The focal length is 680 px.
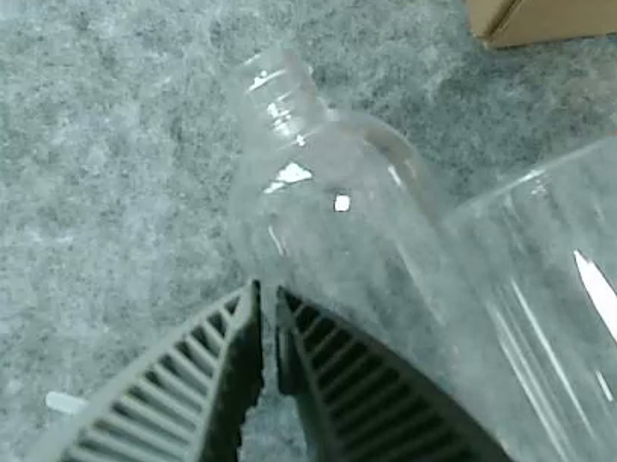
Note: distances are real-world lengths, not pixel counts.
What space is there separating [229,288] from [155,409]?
0.193ft

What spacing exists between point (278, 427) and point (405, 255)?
48 mm

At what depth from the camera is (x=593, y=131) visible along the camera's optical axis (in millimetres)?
171

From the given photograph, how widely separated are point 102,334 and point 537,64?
12.7 cm

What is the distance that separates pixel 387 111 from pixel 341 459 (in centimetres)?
10.0

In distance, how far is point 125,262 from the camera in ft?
0.520

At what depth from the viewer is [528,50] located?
178mm

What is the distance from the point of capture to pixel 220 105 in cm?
16.7

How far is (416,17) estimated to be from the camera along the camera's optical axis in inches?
6.94

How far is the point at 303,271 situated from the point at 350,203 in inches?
0.75

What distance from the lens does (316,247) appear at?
156 millimetres

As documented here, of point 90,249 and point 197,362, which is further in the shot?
point 90,249

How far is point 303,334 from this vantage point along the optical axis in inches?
4.84

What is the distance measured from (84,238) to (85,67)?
4.2 centimetres

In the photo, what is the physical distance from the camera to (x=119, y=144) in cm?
16.4

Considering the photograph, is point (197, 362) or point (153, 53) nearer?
point (197, 362)

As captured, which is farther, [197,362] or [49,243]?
[49,243]

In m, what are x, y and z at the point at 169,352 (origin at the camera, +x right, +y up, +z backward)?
(-0.023, -0.020, -0.115)

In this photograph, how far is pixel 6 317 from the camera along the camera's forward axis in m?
0.155

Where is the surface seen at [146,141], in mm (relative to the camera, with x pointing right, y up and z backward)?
(-39, 21, -165)

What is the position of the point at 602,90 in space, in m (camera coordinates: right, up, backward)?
(0.076, 0.037, -0.174)
